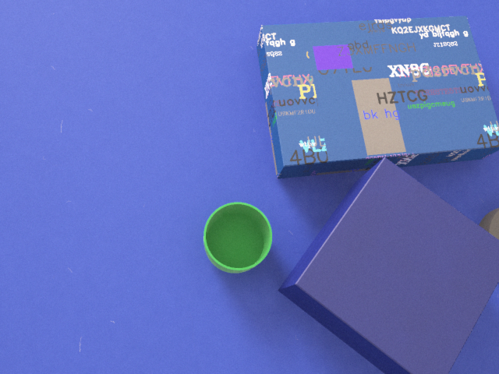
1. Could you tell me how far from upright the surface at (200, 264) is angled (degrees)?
90°
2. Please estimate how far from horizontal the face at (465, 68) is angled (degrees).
0°
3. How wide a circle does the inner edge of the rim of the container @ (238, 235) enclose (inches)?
2 inches
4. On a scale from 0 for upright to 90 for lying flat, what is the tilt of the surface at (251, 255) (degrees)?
90°
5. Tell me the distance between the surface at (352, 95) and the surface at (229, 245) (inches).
7 inches
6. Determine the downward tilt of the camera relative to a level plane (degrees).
73°
